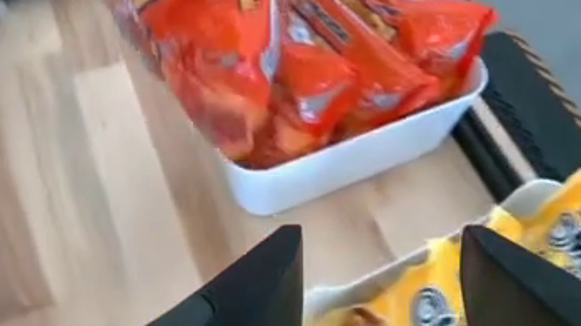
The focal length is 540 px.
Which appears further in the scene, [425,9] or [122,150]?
[122,150]

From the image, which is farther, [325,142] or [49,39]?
[49,39]

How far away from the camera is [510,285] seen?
7.8 centimetres

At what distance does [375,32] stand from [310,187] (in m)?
0.120

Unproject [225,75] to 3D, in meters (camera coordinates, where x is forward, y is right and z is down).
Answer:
(0.259, -0.030, -0.042)

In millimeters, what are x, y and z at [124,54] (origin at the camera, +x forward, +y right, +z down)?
(471, -141, -94)

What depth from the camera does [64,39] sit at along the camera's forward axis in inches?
18.79

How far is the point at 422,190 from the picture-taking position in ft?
1.361

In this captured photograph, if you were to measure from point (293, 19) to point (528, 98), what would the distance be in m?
1.346

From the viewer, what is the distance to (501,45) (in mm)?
1620

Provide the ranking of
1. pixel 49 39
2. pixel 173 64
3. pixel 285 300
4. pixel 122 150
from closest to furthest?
1. pixel 285 300
2. pixel 173 64
3. pixel 122 150
4. pixel 49 39

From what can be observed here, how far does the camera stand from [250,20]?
245 millimetres

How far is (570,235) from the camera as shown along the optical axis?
0.292 metres

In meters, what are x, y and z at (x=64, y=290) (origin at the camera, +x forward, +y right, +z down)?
(0.368, -0.148, 0.084)

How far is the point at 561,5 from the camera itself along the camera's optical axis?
1741 mm

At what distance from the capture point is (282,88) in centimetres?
32.9

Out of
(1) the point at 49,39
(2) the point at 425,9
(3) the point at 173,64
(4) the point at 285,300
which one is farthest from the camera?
(1) the point at 49,39

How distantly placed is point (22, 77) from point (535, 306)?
467mm

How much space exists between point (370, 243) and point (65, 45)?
1.009 ft

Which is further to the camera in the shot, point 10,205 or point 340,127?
point 10,205

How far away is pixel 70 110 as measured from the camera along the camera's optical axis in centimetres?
44.0

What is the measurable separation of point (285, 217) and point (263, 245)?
30.9 centimetres

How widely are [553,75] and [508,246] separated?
5.576 ft
